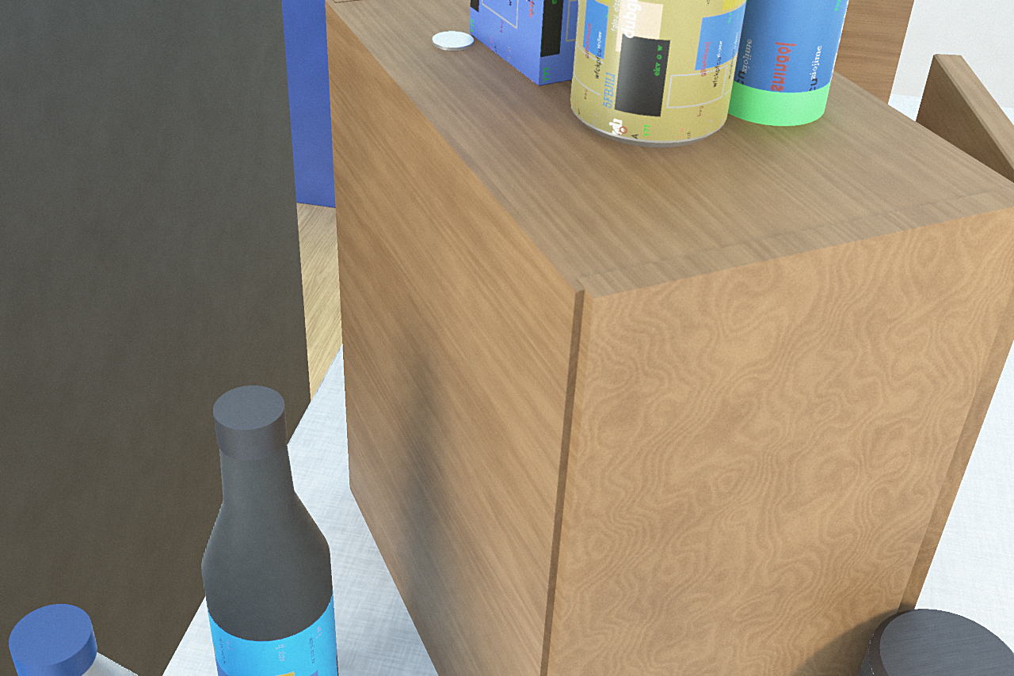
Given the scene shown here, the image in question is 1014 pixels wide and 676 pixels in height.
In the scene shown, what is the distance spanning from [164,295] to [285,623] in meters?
0.789

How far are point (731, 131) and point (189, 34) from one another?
2.893ft

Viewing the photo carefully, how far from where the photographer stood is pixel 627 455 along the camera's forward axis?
43.1 centimetres

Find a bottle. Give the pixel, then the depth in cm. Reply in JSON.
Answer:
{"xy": [265, 552], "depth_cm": 51.9}

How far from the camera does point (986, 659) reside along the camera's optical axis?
55.5 cm

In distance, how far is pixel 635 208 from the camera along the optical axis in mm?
429

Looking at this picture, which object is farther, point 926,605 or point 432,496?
point 926,605

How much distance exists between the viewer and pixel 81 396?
1110 millimetres

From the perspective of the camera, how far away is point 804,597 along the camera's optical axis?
0.540 m

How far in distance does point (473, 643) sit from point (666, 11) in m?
0.324

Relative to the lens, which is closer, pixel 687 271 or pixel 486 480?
pixel 687 271

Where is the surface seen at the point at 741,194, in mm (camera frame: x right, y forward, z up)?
(89, 442, 55)

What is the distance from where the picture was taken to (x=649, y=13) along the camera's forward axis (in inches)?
17.12

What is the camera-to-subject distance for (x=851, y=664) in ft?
1.962

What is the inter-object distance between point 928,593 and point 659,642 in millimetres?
300

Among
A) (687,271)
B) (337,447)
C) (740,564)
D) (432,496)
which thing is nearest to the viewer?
(687,271)

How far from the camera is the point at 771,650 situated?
0.555m

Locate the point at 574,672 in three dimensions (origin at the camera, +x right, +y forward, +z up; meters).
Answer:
(0.029, 0.497, -0.143)
